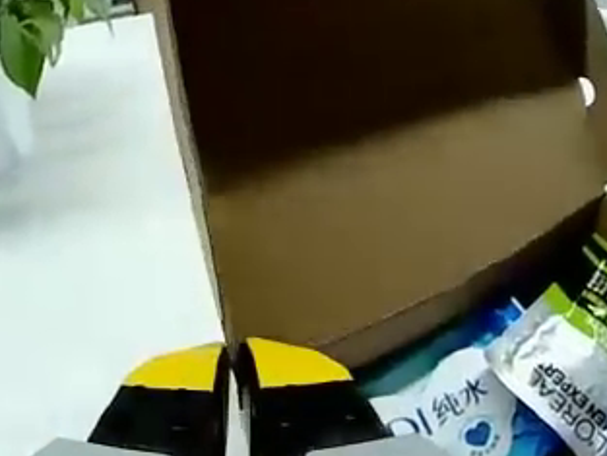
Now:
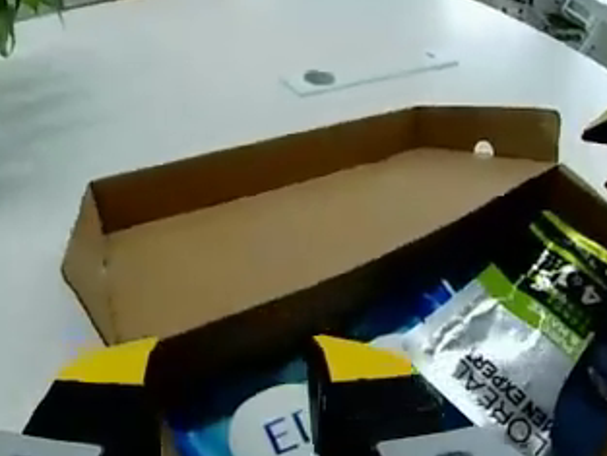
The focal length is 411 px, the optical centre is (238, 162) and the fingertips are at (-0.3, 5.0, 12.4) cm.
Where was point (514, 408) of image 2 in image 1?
[579, 410]
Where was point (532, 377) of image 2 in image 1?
[592, 383]
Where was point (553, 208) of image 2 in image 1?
[601, 232]
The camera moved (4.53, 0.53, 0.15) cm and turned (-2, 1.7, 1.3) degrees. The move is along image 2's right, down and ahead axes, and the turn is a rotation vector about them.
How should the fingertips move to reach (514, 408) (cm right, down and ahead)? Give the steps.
In image 1: (579, 410)
Lens distortion: too large to triangulate
Depth ≈ 12.5 cm
Right of the camera ≈ 12.1 cm
Down from the camera ≈ 10.8 cm
From the fingertips = (right, down, depth) - fingertips = (12.1, 10.8, 12.5) - (-0.3, 5.0, 12.4) = (12.4, 5.8, 0.1) cm
Between the fingers? no
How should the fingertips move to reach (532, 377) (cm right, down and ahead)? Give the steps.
In image 1: (592, 383)
Lens distortion: too large to triangulate
Depth ≈ 13.4 cm
Right of the camera ≈ 13.6 cm
Down from the camera ≈ 10.0 cm
From the fingertips = (right, down, depth) - fingertips = (13.6, 10.0, 13.4) - (-0.3, 5.0, 12.4) = (13.9, 5.0, 1.0) cm
Between the fingers? no
